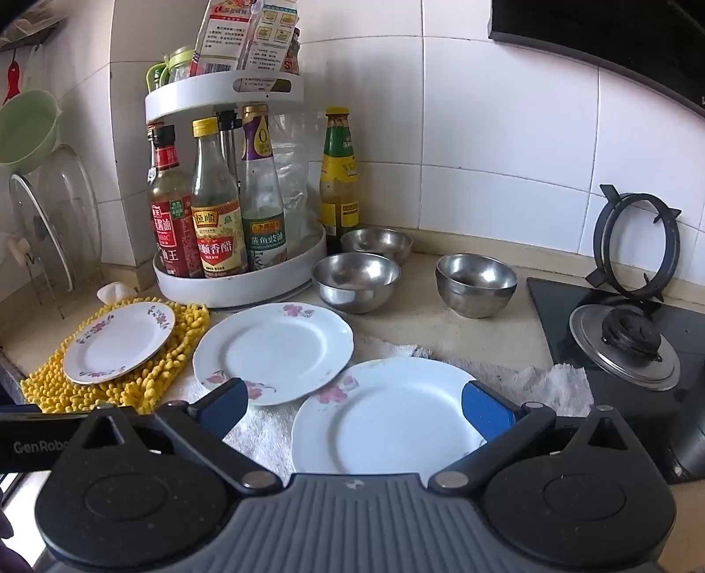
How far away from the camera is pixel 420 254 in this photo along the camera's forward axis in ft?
1.97

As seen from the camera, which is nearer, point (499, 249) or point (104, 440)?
point (104, 440)

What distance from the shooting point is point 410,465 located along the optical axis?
8.96 inches

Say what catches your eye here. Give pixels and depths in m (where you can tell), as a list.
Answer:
- steel bowls [357, 282]
- white wall tiles [485, 146]: 0.491 m

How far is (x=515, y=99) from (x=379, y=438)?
21.74 inches

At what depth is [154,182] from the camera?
1.147 ft

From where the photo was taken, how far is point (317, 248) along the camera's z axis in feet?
1.58

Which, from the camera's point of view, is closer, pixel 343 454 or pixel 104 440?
pixel 104 440

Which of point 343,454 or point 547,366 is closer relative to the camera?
point 343,454

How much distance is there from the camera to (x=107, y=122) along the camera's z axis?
35.8 cm

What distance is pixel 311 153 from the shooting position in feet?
1.92

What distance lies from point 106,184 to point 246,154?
29.2 centimetres

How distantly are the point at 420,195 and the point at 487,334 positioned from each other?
30.3 cm

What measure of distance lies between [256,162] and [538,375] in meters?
0.42

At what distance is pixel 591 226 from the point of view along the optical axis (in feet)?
1.61

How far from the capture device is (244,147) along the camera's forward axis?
36.6cm

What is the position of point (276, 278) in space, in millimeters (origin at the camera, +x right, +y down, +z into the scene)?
(-106, -36, 429)

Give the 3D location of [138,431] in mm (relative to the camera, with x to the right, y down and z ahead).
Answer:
(-60, 35, 72)
